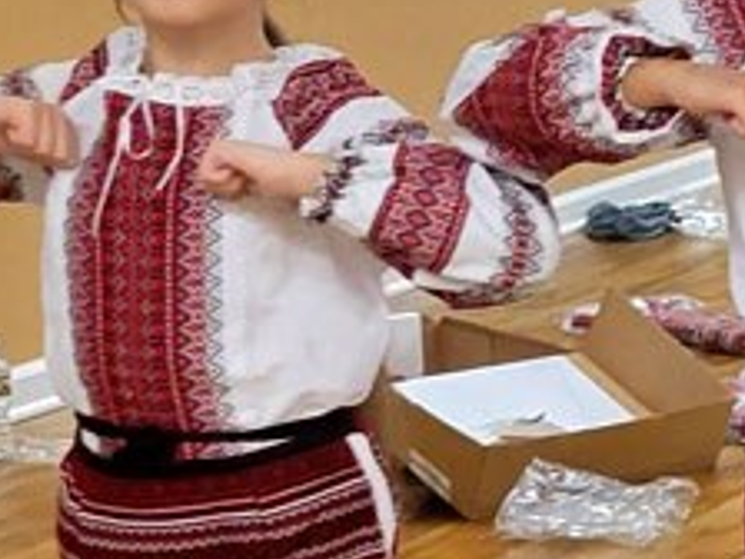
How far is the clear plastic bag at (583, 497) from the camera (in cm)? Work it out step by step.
Edges: (505, 497), (686, 520)
True size ~ 28.7 cm
Apparent size = sqrt((686 - 505)**2 + (520 - 497)**2) = 182 px
Focal length ~ 3000 px
Depth = focal length * true size / apparent size = 3000 * 28.7 / 182 = 473.1 cm
